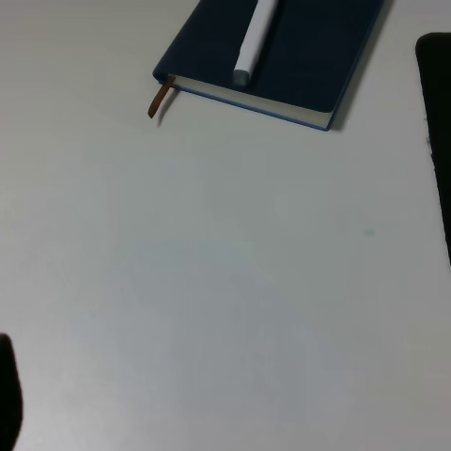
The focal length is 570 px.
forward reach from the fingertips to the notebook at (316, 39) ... 40.5 cm
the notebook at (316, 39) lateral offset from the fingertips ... 6.9 cm to the right
